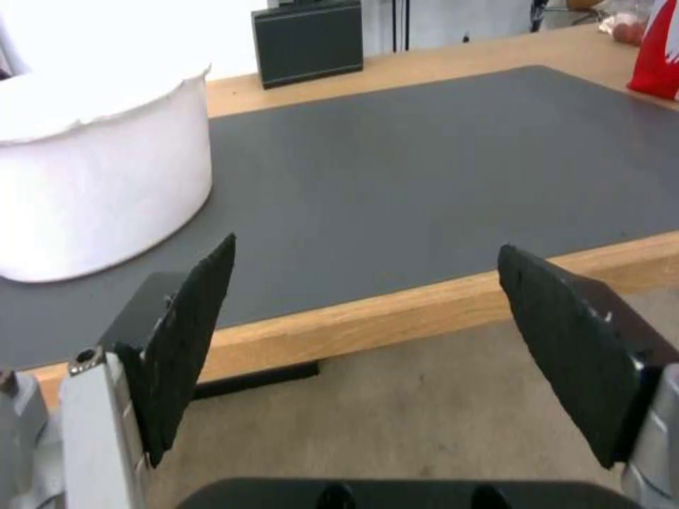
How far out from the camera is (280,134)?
461 millimetres

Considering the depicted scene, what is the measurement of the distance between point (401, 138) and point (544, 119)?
0.584ft

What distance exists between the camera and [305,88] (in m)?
0.632

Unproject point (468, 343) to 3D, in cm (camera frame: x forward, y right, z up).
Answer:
(121.3, 46.9, -23.5)

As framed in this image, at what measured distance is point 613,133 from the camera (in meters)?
0.370

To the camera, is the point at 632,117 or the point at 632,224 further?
the point at 632,117

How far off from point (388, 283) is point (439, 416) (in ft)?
2.915

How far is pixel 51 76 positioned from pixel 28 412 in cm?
42.0

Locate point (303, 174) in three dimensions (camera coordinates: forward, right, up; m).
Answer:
(0.372, -0.035, 0.065)

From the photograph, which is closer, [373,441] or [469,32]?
[373,441]

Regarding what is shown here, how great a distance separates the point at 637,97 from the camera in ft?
1.444

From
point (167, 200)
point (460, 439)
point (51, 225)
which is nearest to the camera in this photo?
point (51, 225)

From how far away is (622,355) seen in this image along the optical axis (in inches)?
2.94

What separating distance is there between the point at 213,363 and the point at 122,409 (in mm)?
159

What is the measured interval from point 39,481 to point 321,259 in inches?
8.09

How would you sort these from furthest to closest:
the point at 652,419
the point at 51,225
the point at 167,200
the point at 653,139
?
the point at 653,139
the point at 167,200
the point at 51,225
the point at 652,419

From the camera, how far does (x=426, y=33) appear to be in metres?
2.887

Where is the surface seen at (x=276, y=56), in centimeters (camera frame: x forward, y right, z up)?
(63.6, -11.0, 27.6)

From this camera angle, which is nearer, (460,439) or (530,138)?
(530,138)

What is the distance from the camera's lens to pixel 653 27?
41.9cm

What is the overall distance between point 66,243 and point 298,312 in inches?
7.12

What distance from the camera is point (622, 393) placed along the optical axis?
0.247 ft

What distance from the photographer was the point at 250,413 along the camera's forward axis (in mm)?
1123
